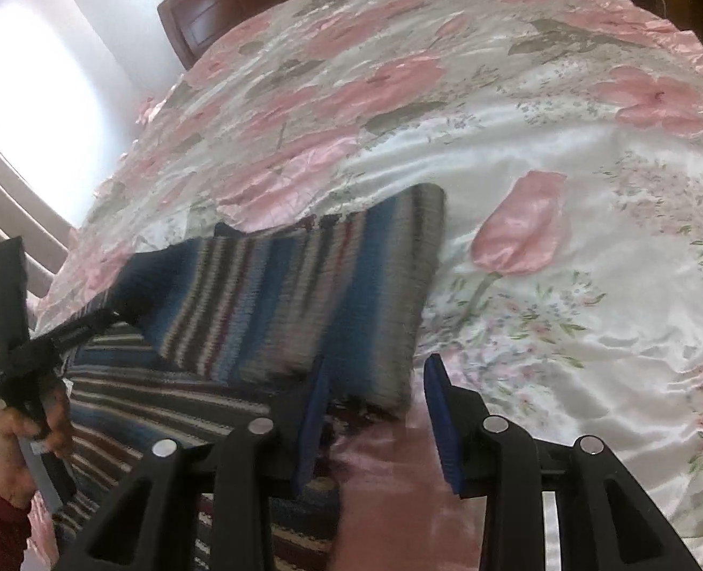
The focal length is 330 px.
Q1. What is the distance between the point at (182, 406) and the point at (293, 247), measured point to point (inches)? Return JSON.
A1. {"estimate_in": 7}

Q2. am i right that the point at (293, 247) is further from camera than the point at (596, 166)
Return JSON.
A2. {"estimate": true}

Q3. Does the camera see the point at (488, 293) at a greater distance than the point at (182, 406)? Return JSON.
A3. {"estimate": false}

